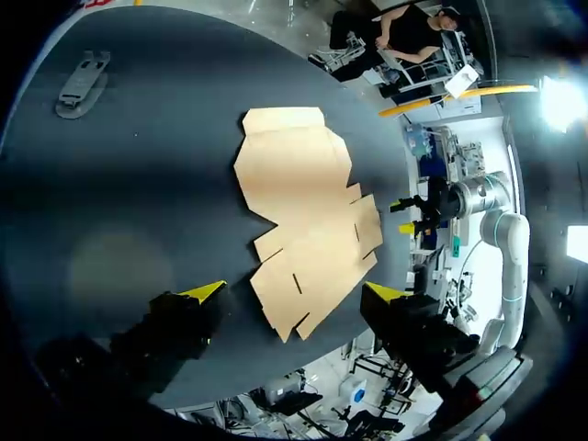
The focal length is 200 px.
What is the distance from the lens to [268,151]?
0.276 metres

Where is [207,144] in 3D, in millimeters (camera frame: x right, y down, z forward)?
(-114, -91, 220)

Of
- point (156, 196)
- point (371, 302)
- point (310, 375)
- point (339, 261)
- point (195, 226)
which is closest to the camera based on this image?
point (371, 302)

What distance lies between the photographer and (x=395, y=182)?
0.606 m

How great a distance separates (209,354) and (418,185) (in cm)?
419.5

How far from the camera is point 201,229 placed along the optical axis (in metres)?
0.216

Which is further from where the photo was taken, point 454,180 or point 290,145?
point 454,180

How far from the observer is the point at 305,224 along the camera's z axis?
0.321m

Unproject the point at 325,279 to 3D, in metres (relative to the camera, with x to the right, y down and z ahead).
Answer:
(0.057, 0.122, 0.353)

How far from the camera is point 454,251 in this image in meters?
3.101

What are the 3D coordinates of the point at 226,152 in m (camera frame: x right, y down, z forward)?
(-0.092, -0.083, 0.238)

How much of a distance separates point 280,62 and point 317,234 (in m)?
0.347

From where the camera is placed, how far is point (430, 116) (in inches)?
117.73

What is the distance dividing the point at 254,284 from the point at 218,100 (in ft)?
0.875

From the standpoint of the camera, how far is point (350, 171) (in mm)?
418

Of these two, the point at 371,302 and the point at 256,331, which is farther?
the point at 256,331

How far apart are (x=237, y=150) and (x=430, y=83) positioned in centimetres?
369.4

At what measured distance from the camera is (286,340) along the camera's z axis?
287 millimetres

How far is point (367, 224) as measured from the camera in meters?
0.453

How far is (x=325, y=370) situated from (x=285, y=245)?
6.648 feet

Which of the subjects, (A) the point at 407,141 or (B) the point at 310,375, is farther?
(A) the point at 407,141

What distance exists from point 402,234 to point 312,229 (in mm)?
486

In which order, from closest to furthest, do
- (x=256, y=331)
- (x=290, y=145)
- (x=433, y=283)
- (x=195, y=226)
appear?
(x=195, y=226) < (x=256, y=331) < (x=290, y=145) < (x=433, y=283)
